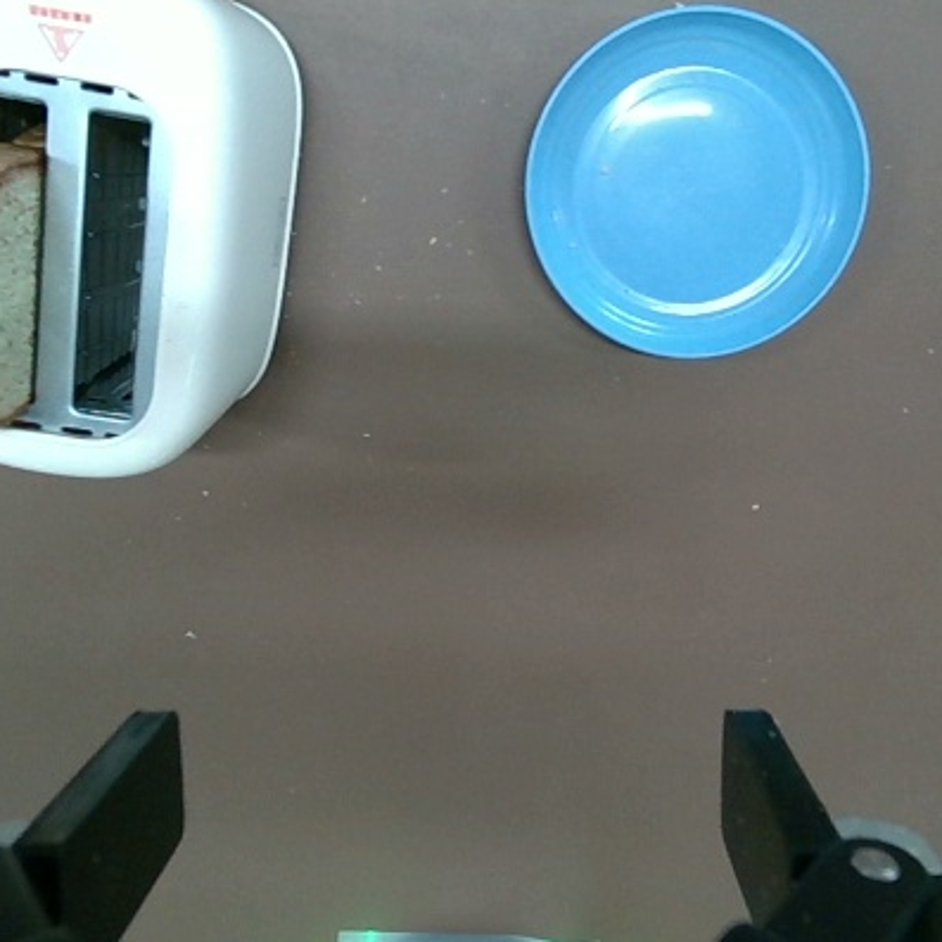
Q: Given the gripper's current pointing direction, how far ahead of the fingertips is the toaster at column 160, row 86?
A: Around 21.7 cm
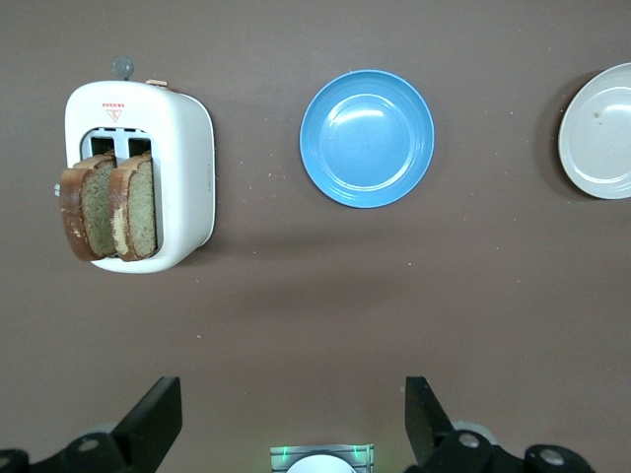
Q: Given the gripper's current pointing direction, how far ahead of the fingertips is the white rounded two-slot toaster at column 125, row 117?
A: Around 26.9 cm
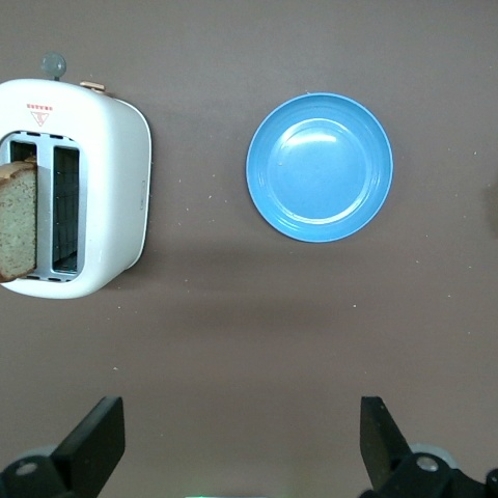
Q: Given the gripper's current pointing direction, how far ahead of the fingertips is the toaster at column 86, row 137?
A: Around 24.0 cm
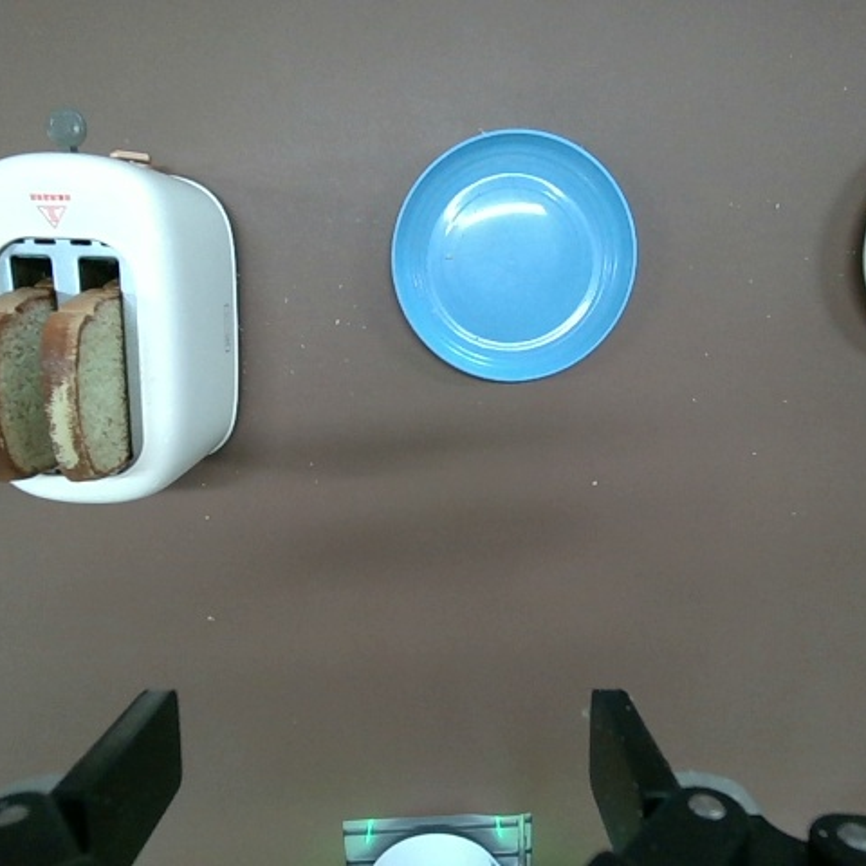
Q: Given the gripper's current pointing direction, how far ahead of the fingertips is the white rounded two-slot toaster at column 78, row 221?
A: Around 27.2 cm
